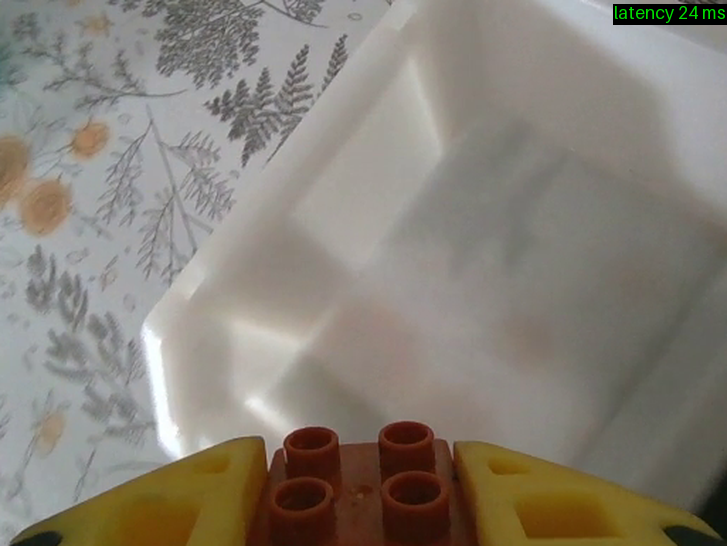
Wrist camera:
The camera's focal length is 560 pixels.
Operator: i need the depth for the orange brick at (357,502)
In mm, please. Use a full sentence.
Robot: From the lens, the orange brick at (357,502) is about 82 mm away.
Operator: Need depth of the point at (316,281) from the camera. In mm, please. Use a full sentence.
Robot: The point at (316,281) has a depth from the camera of 201 mm.
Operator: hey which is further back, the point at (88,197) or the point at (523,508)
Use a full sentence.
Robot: Out of the point at (88,197) and the point at (523,508), the one further from the camera is the point at (88,197).
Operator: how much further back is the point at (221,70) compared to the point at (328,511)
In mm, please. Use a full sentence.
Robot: The extra depth of the point at (221,70) over the point at (328,511) is 180 mm.
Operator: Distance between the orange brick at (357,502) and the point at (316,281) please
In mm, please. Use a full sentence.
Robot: The vector from the orange brick at (357,502) to the point at (316,281) has a length of 124 mm.
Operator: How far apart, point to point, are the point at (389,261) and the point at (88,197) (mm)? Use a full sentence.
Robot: A straight line from the point at (389,261) to the point at (88,197) would be 151 mm long.
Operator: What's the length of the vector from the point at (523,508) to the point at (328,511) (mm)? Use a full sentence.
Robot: distance from the point at (523,508) to the point at (328,511) is roughly 26 mm
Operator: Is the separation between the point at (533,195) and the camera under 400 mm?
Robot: yes
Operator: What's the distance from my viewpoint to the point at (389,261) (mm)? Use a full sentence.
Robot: Along the camera's viewing axis, the point at (389,261) is 211 mm out.
